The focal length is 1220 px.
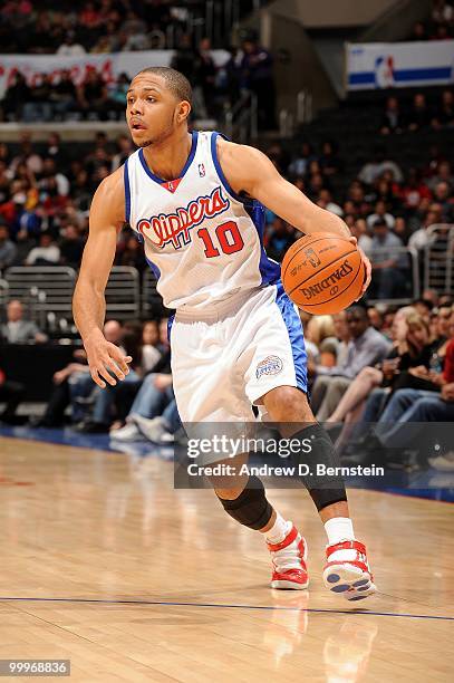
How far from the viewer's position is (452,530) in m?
7.13

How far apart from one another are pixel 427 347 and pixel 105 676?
654 cm

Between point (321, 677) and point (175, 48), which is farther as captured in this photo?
point (175, 48)

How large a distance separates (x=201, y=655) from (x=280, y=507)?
3.92 meters

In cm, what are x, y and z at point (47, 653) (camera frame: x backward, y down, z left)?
(-413, 106, 61)

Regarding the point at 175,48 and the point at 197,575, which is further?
the point at 175,48

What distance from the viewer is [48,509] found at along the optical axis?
26.1 feet

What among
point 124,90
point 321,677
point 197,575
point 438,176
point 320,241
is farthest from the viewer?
point 124,90

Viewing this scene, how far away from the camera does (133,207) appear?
526 centimetres

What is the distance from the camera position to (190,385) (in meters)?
5.23

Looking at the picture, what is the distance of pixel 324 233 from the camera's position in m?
4.84

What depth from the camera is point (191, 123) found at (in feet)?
69.1

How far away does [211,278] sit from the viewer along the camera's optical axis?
5242mm

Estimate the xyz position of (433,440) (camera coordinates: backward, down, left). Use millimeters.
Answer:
(-9664, 783, -1638)

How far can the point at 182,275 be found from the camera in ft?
17.3

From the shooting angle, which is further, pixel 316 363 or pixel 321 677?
pixel 316 363

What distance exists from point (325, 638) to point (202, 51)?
18918mm

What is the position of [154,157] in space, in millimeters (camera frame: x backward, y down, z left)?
(-5258, -792, 313)

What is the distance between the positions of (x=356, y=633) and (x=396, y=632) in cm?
15

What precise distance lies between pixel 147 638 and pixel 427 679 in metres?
1.10

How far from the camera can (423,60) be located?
2055cm

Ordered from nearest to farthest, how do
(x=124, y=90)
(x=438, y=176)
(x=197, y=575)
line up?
1. (x=197, y=575)
2. (x=438, y=176)
3. (x=124, y=90)

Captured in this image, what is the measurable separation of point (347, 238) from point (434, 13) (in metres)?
18.6
